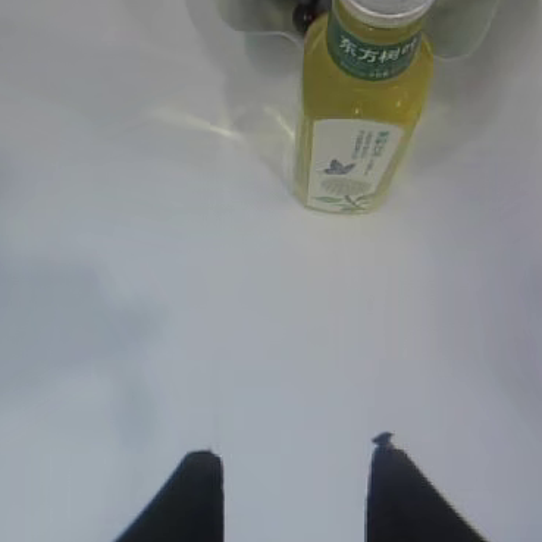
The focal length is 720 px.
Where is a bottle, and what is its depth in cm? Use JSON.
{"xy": [366, 50], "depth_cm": 30.3}
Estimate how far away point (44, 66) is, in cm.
48.3
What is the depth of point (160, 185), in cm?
46.6
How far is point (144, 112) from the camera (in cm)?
47.7
